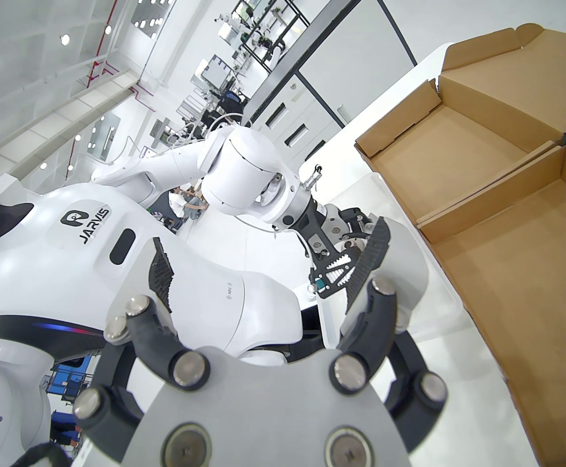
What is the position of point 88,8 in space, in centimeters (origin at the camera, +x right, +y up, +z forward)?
(-363.8, 438.6, 377.4)

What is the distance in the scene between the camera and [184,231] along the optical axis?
4.534m

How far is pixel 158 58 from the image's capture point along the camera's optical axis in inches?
187.35

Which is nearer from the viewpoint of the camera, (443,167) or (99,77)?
(443,167)

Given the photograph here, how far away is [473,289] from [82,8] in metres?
6.805

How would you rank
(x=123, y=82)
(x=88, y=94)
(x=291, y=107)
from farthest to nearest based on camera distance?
(x=123, y=82) > (x=88, y=94) > (x=291, y=107)

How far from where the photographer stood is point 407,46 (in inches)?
30.27

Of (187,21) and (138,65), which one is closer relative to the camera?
(187,21)

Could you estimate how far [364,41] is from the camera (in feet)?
2.480

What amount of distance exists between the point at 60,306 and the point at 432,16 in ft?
9.952

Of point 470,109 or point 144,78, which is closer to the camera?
point 470,109

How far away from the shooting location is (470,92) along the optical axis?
378 mm

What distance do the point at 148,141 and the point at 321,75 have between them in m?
6.158

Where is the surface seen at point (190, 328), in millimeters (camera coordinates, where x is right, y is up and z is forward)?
(-152, -193, 400)

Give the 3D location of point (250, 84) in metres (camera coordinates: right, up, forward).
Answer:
(-0.415, 2.784, 4.094)

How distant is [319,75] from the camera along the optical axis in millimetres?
829

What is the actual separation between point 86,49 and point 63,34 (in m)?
0.750

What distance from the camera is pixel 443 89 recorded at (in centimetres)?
45.0

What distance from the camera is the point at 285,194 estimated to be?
10.77 inches

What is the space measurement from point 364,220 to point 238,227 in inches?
106.01

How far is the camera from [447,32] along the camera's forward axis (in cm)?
149.6

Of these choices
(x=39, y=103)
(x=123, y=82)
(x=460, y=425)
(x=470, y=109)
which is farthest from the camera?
(x=123, y=82)

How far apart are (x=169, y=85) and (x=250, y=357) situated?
21.246 feet
